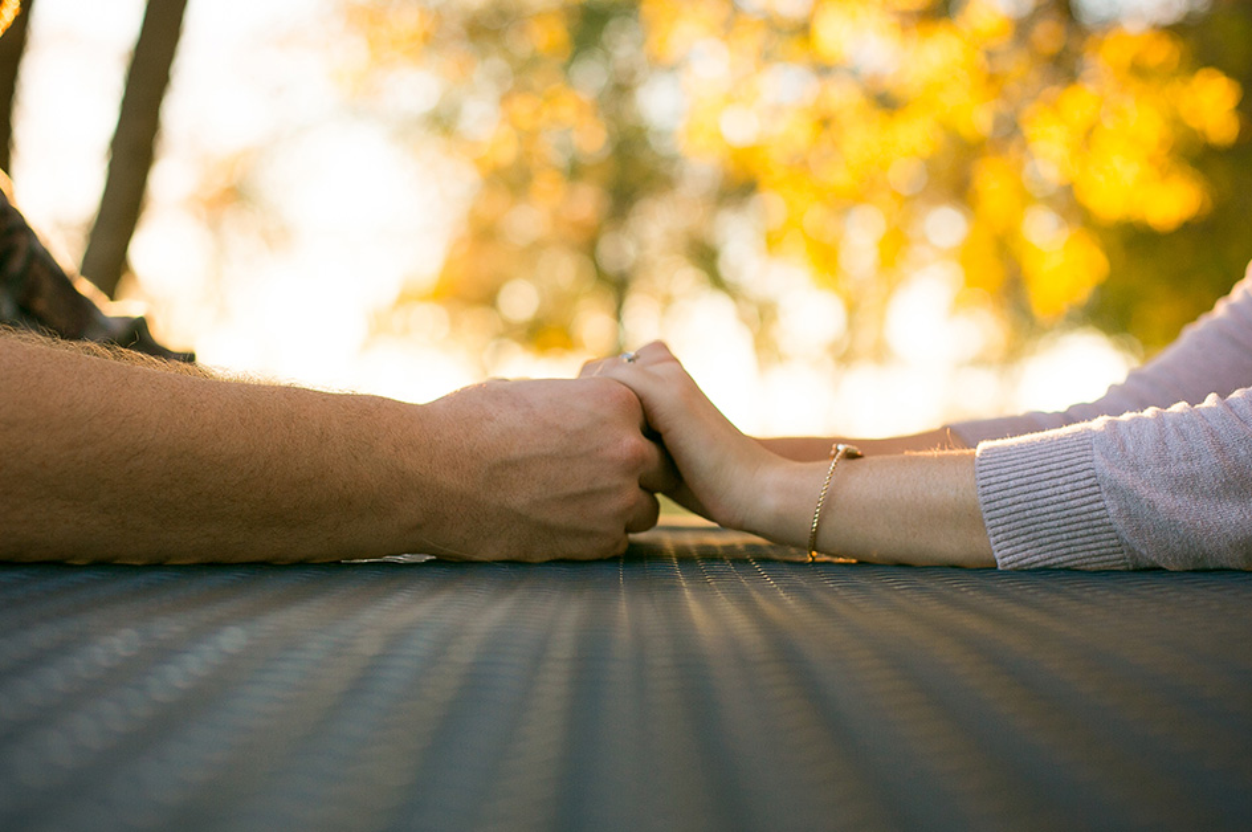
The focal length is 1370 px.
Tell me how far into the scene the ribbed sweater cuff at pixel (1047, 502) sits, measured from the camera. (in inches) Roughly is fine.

~27 in.

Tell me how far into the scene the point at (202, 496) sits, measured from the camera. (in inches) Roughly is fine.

~25 in.

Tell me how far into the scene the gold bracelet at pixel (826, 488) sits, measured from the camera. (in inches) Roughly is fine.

~29 in.

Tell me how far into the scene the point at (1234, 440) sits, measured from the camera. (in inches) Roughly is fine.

~26 in.

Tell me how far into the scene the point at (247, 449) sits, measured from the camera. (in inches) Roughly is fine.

~25 in.

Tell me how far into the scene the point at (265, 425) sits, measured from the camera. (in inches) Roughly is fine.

~26 in.

